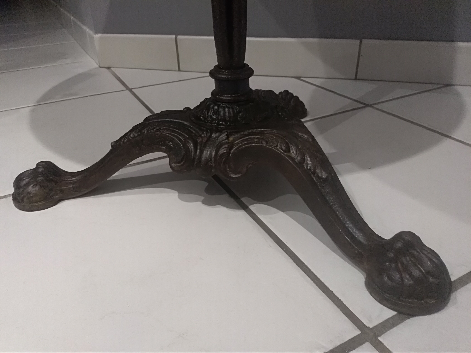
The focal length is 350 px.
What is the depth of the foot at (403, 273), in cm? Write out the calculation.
Endpoints: (364, 280), (451, 281)
Physical size ≈ 6.8 cm
Size in pixels = √((451 - 364)² + (281 - 280)²) = 87 px
Distance = focal length × physical size / size in pixels = 350 × 6.8 / 87 = 27.4 cm
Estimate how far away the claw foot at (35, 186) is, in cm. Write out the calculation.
Endpoints: (41, 161), (40, 210)
Physical size ≈ 5.6 cm
Size in pixels = √((41 - 40)² + (210 - 161)²) = 49 px
Distance = focal length × physical size / size in pixels = 350 × 5.6 / 49 = 40.0 cm
